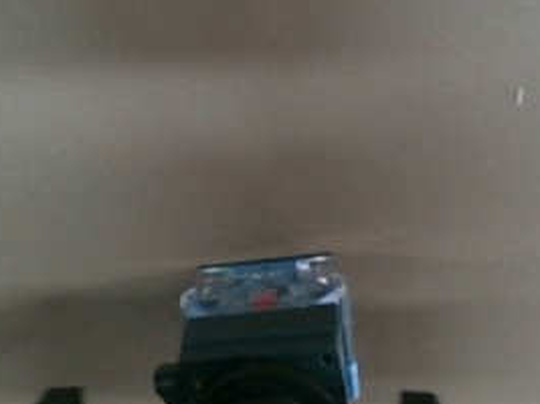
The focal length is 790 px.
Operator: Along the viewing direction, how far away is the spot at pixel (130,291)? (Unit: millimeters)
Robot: about 190 mm
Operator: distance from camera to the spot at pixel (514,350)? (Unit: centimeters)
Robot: about 19.5 cm
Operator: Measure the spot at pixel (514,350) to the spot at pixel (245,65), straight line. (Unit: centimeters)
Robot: about 9.7 cm
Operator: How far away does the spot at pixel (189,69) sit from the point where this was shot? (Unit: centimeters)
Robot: about 17.1 cm
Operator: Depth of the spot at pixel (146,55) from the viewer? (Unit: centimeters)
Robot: about 17.0 cm
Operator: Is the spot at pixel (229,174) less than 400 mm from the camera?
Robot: yes
